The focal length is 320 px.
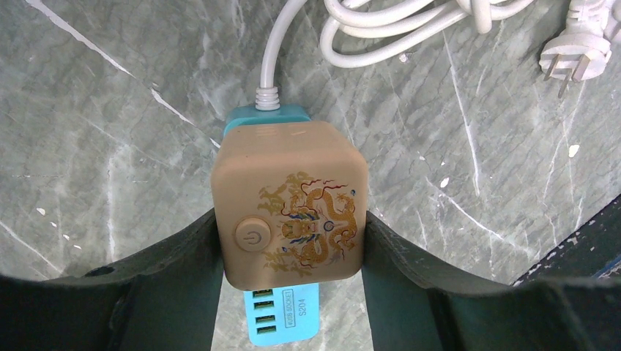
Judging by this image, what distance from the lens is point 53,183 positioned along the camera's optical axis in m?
0.184

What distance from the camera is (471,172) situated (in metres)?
0.231

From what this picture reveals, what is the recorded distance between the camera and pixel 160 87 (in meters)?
0.175

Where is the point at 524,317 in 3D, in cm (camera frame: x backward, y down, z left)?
(-4.1, 1.9, -2.8)

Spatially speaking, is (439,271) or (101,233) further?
(101,233)

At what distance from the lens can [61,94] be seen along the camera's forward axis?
168 millimetres

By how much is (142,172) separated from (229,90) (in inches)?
2.88

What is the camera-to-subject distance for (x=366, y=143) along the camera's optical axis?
0.208 meters

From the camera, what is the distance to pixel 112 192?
0.629 ft

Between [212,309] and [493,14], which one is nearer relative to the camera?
[212,309]

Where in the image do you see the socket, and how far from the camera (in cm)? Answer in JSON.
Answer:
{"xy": [303, 316], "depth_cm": 21.2}

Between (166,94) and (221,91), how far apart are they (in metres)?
0.030

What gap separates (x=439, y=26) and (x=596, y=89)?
0.144 m

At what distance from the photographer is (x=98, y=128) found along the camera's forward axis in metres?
0.177

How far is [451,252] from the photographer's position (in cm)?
25.6

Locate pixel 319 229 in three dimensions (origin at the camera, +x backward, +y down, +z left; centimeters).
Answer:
(-11.8, 1.9, -0.4)

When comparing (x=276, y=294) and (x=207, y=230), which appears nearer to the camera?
(x=207, y=230)

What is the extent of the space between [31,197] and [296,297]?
6.71 inches
